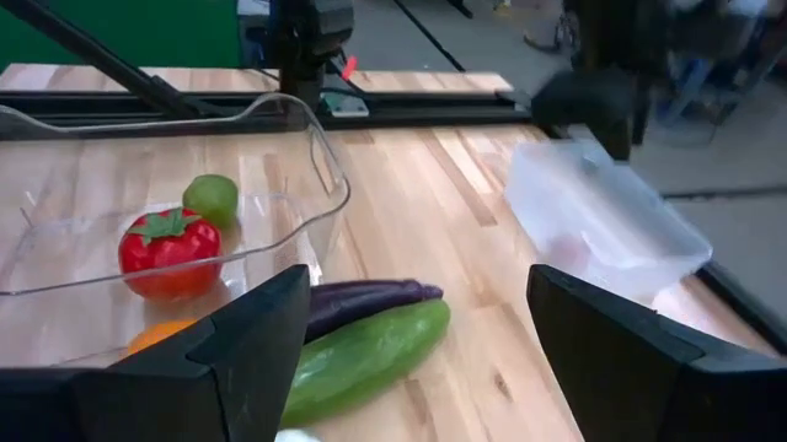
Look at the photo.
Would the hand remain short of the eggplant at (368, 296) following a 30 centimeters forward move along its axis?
no
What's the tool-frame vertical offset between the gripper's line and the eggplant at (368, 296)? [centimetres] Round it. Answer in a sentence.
I'd say 11 centimeters down.
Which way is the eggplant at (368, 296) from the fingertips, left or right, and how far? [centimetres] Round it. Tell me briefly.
For the eggplant at (368, 296): 3 centimeters left.
